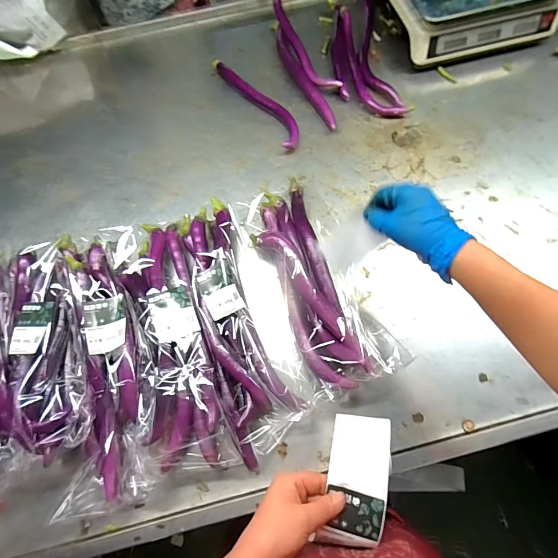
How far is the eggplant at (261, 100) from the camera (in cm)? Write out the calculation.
Endpoints: (217, 60), (296, 148)
Real span ~ 25.8 cm
Span in the image = sqrt((296 - 217)**2 + (148 - 60)**2) = 118 px
Focal length ~ 340 px
Distance = focal length * real span / span in the image = 340 * 25.8 / 118 = 74.3 cm
